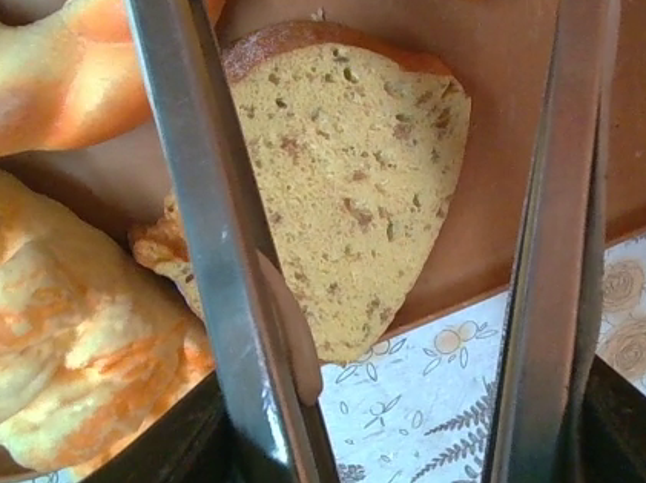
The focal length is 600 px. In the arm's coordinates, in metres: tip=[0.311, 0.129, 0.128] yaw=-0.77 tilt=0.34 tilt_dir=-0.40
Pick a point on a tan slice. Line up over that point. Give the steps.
Tan slice: pixel (362, 195)
Going straight down, the gripper lands at: (407, 369)
Gap right in the image ≈ 0.017 m (measured parallel to the ground, though from here the point appears left of the landing spot)
Gap up in the image ≈ -0.007 m (measured parallel to the ground, though from here the point appears above the landing spot)
Image right, in the arm's axes = (cos(yaw), sin(yaw)) = (cos(-0.77), sin(-0.77)) = (0.718, -0.696)
Image up, in the arm's axes = (-sin(yaw), cos(yaw)) = (0.696, 0.718)
Move = gap right × image right + gap up × image up = 0.017 × (0.718, -0.696) + (-0.007) × (0.696, 0.718) = (0.007, -0.017) m
Goal = tip + move = (0.311, 0.129) + (0.007, -0.017) = (0.318, 0.112) m
Distance to move = √(0.007² + (-0.017)²) = 0.018 m
Already lined up (within 0.02 m)? 0.018 < 0.02, so yes
